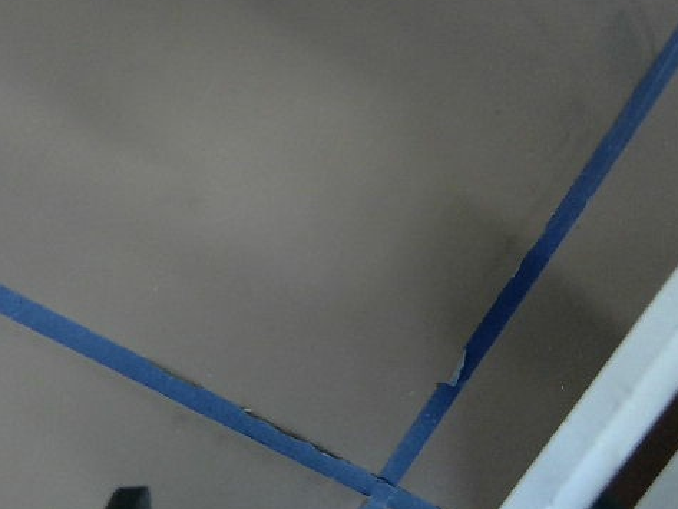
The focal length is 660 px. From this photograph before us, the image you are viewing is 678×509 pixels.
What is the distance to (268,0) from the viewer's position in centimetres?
23.2

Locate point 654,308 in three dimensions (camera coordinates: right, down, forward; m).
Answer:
(0.071, 0.012, 0.154)

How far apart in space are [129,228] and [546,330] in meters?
0.17

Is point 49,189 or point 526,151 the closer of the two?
point 49,189

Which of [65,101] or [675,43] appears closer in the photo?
[65,101]

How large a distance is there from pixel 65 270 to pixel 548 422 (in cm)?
20.9

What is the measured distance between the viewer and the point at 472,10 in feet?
0.81

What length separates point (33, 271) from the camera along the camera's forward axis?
0.24 meters

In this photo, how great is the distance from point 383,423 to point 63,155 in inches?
6.46

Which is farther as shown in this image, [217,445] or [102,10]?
[217,445]

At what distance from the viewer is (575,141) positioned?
264 mm

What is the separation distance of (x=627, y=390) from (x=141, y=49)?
0.18m

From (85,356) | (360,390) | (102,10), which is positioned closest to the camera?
(102,10)

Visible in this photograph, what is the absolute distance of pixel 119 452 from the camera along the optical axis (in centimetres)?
26.1

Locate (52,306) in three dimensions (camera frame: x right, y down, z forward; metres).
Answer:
(-0.107, 0.019, 0.243)

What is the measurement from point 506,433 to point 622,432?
151mm

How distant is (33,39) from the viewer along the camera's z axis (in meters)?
0.22

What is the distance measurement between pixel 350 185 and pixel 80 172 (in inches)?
3.89

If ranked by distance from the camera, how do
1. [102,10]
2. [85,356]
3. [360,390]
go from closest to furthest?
1. [102,10]
2. [85,356]
3. [360,390]

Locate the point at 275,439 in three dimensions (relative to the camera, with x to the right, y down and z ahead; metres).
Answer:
(-0.026, 0.076, 0.271)

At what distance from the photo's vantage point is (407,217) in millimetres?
259

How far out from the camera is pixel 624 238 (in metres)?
0.28

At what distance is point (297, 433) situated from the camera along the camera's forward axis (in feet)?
0.89
